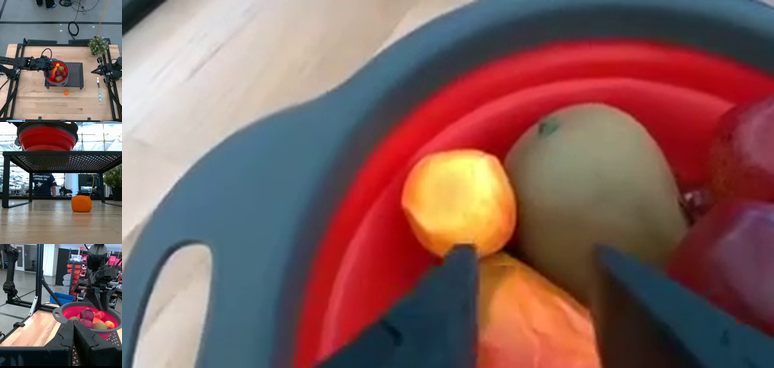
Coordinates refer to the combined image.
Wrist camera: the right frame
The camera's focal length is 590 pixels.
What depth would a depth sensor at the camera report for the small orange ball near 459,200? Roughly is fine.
about 6 inches
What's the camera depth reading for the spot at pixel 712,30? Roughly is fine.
about 7 inches
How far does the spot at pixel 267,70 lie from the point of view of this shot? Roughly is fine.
about 16 inches
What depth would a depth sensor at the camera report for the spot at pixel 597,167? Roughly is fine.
about 6 inches
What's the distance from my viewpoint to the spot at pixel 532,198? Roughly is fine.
about 6 inches
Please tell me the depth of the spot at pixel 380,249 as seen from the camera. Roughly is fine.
about 6 inches
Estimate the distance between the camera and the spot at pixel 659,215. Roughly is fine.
about 6 inches
